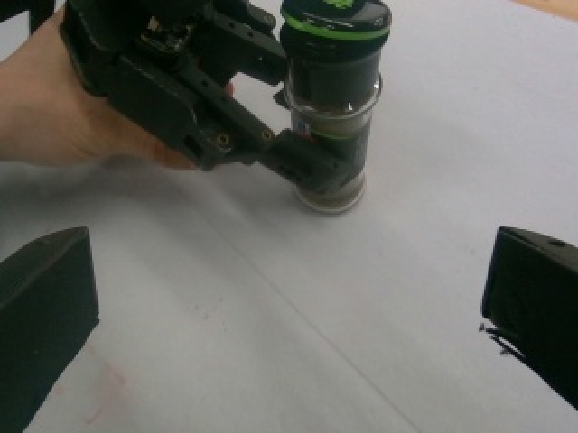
Q: camera to the surface at column 559, row 285 distance pls
I need it in mm.
A: 78
Q: camera to the surface at column 129, row 92 distance pls
I need it in mm.
A: 147
Q: camera to the surface at column 235, row 44 distance pls
I need it in mm.
A: 185
Q: camera to the surface at column 513, row 67 distance pls
I need it in mm.
A: 284
Q: camera to the surface at column 62, row 174 distance pls
I need it in mm.
A: 255
